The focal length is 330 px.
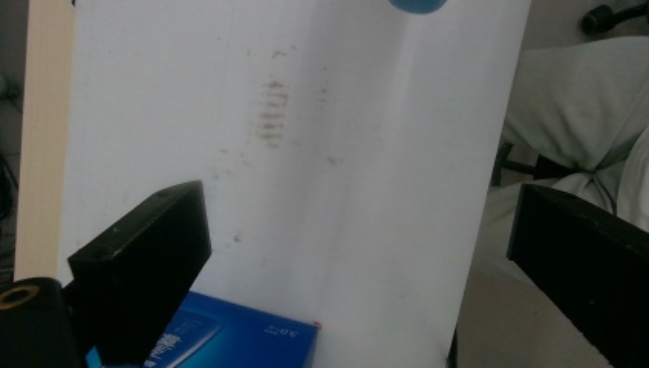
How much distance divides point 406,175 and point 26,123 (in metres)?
0.496

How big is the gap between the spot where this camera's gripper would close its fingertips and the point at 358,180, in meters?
0.245

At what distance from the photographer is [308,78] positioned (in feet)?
1.173

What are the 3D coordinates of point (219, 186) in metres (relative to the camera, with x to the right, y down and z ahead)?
(-0.122, 0.002, 0.386)

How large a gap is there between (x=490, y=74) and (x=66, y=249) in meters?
0.549

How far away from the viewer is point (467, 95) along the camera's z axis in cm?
33.2

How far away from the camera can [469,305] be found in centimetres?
98.0

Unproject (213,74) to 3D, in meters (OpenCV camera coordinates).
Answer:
(-0.126, -0.125, 0.376)

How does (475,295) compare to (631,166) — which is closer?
(631,166)

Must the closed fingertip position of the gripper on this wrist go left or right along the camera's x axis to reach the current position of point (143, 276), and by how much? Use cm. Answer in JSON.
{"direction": "left", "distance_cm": 4.7}

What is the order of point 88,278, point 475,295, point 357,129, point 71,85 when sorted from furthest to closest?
point 475,295
point 71,85
point 357,129
point 88,278

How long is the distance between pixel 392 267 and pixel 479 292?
75.8cm

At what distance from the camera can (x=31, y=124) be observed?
0.437m

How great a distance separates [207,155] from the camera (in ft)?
1.265

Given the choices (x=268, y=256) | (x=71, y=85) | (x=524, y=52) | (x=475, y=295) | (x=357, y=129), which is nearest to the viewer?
(x=357, y=129)

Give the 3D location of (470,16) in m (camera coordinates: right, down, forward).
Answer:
(0.143, -0.165, 0.325)

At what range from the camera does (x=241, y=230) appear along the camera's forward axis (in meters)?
0.385

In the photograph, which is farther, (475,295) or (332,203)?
(475,295)

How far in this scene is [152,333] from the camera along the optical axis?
0.072 meters

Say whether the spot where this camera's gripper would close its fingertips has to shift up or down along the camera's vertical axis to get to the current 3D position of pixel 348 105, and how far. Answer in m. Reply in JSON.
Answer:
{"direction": "up", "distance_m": 0.091}

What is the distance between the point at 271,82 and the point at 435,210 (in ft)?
0.734

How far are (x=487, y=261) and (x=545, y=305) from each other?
66.9cm

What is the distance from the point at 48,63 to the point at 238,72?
267 millimetres

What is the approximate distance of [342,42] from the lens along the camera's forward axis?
1.142 ft

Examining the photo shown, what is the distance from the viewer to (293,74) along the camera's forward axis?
36.0cm

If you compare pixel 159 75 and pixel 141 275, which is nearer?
pixel 141 275

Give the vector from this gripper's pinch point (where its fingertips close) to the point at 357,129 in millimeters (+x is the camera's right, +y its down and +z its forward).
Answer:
(25, -65, 239)
